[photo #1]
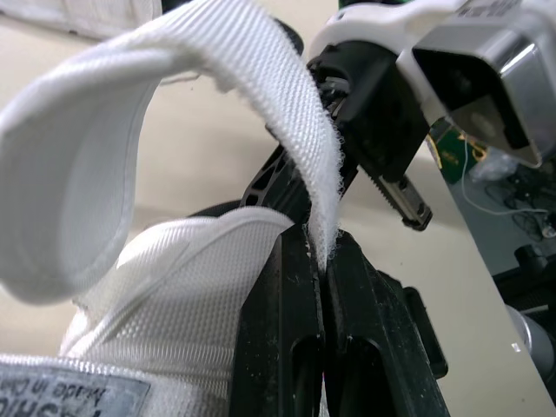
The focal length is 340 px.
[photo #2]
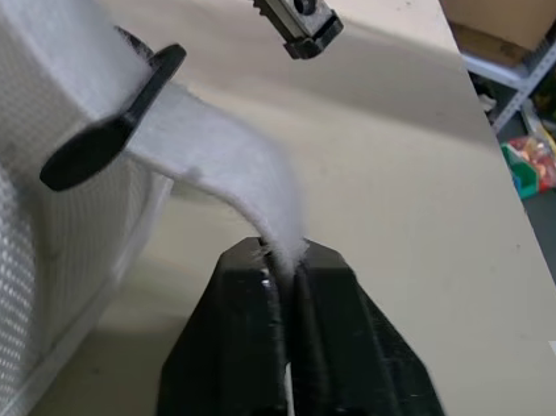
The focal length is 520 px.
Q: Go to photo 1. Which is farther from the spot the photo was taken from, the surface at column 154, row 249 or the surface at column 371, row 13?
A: The surface at column 371, row 13
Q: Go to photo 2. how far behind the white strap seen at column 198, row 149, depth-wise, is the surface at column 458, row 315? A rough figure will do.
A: 7 centimetres
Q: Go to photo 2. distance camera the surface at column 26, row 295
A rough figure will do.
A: 8 centimetres
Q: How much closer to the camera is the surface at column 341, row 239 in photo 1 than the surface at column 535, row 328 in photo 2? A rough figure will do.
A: 7 centimetres
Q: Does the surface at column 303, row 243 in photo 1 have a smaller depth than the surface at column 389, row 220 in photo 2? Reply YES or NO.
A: YES
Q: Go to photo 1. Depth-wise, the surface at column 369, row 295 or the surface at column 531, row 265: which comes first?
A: The surface at column 369, row 295
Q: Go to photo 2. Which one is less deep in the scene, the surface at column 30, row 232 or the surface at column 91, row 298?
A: The surface at column 30, row 232
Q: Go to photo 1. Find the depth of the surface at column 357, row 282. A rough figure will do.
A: 7 centimetres
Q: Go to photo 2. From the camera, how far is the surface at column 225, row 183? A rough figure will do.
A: 7 centimetres
